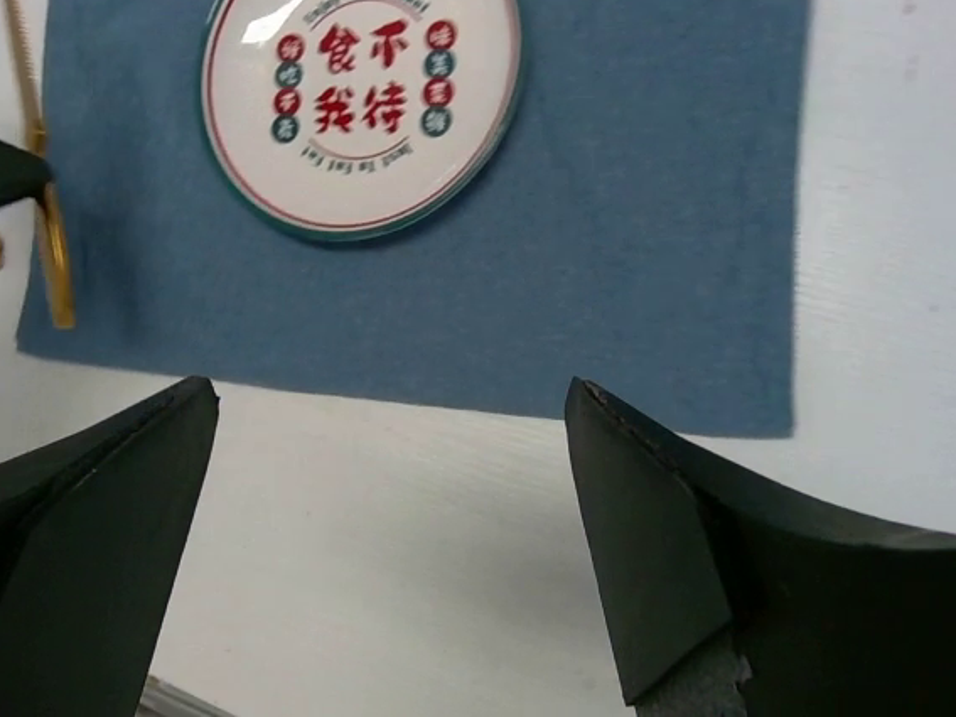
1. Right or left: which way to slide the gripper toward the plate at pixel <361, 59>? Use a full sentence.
Relative to the gripper, the plate at pixel <361, 59> is on the left.
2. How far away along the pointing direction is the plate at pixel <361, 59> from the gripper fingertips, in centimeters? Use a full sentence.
The approach-axis offset between the TCP and the plate at pixel <361, 59> is 28.3 cm.
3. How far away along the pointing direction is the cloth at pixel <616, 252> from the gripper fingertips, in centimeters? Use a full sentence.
The forward offset of the cloth at pixel <616, 252> from the gripper's fingertips along the tool axis is 16.3 cm.
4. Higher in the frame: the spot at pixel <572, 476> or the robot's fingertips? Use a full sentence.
In the frame, the robot's fingertips appear higher than the spot at pixel <572, 476>.
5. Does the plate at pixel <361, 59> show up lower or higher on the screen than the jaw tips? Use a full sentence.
The plate at pixel <361, 59> is higher in the image.
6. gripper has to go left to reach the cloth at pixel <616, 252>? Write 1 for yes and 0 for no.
0
